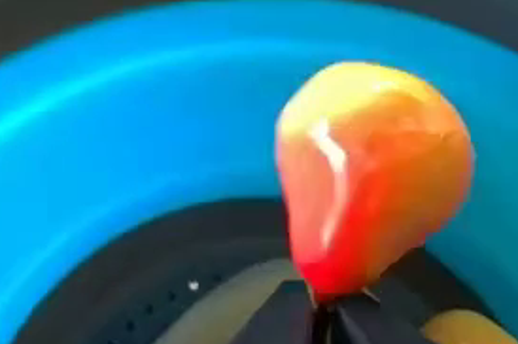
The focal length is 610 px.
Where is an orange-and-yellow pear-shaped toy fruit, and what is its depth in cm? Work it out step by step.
Location: (375, 150)
Opposite edges: (289, 221), (444, 100)
Apparent size = √((444 − 289)² + (221 − 100)²) = 197 px
Real size ≈ 3.2 cm
Depth = focal length × real size / apparent size = 610 × 3.2 / 197 = 9.9 cm
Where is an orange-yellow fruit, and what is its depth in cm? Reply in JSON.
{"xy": [462, 331], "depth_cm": 14.3}
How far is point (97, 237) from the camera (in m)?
0.14
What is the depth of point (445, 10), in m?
0.12
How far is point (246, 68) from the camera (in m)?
0.13
